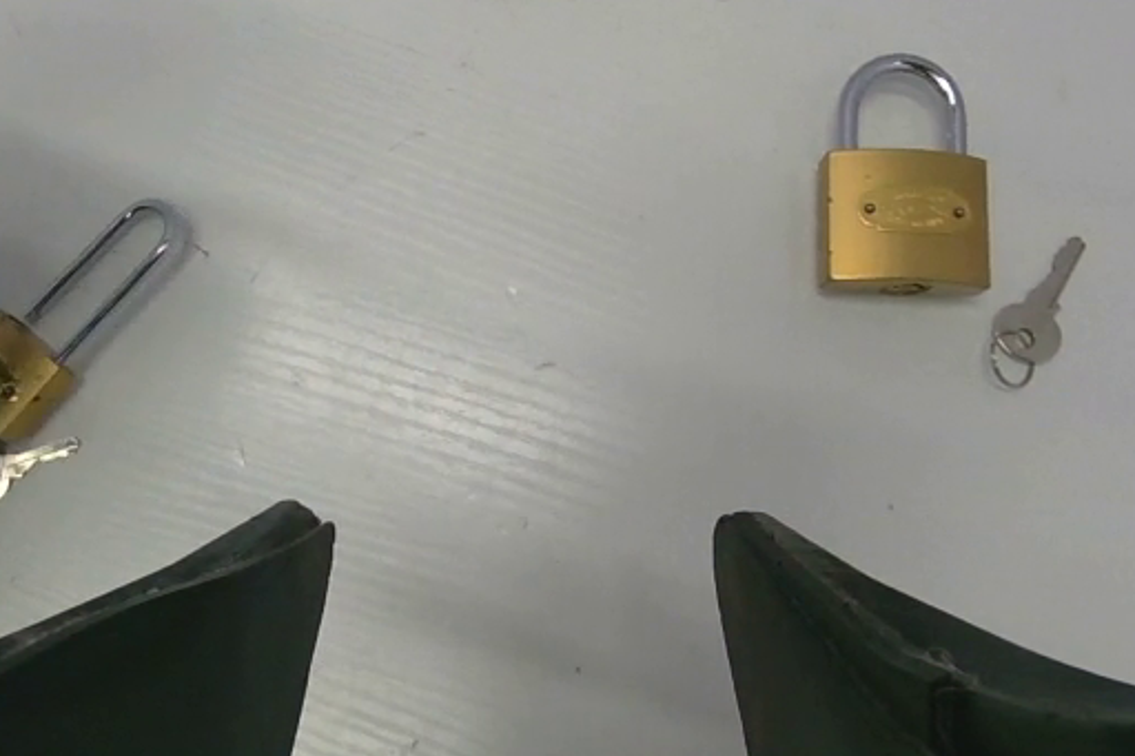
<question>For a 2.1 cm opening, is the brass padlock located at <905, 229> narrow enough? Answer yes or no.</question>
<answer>No.</answer>
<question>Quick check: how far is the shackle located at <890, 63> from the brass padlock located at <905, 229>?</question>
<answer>5.9 cm.</answer>
